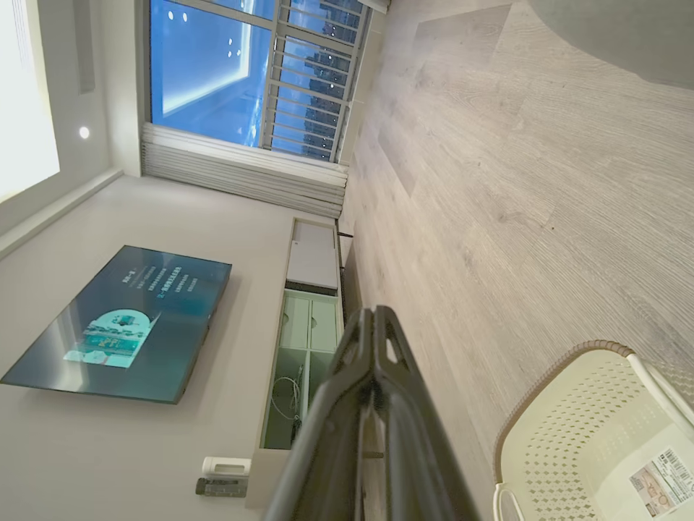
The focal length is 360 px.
> Is the surface at (450, 382) less than 80 centimeters away from where the picture was taken?
No
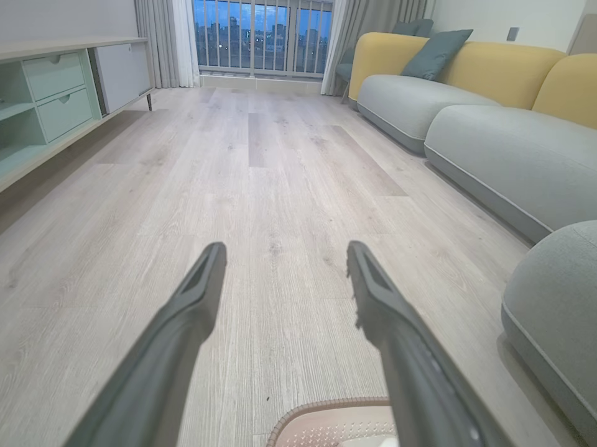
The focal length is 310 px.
> Is the surface at (286, 33) less than 750 centimeters away from where the picture was taken?
Yes
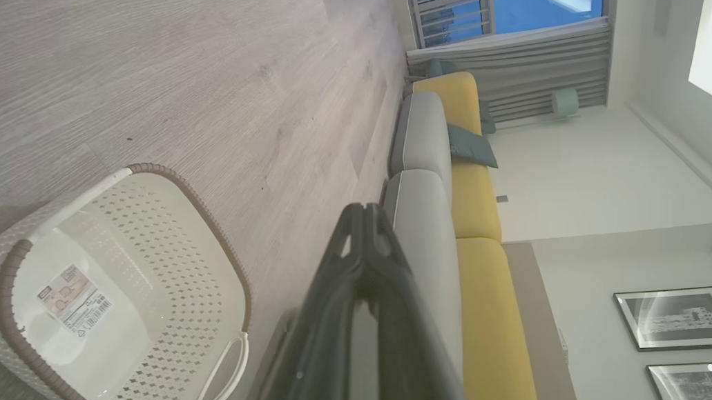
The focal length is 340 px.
> Is the surface at (578, 208) less than 100 centimeters away from where the picture was taken?
No
